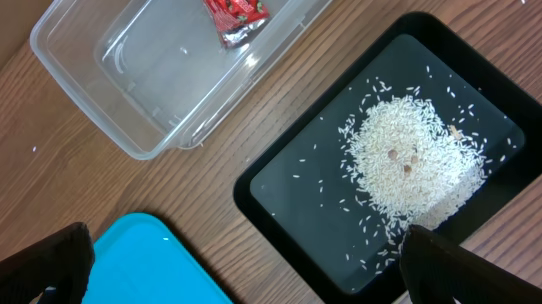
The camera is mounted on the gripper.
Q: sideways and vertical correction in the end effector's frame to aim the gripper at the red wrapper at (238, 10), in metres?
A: Left by 0.010m / up by 0.035m
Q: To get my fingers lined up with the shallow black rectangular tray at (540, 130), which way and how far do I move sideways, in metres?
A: Right by 0.288m
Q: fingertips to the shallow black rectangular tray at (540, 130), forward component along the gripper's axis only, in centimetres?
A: About 21.4cm
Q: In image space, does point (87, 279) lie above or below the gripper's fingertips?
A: Below
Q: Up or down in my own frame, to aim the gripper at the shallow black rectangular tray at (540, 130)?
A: Down
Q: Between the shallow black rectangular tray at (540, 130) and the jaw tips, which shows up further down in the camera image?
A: The jaw tips
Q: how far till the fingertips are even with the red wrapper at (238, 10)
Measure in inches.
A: About 12.2in
